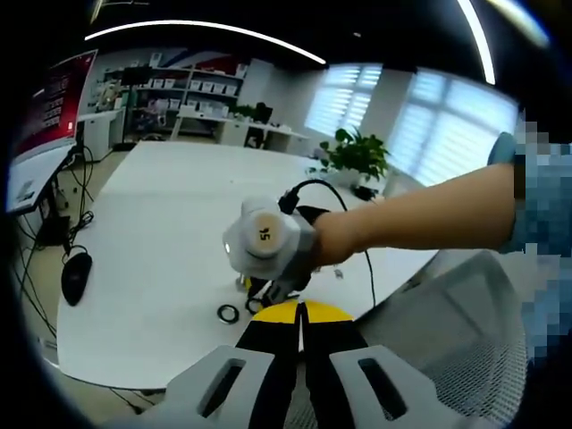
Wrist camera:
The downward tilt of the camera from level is 28°.
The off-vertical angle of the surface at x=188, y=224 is 90°.
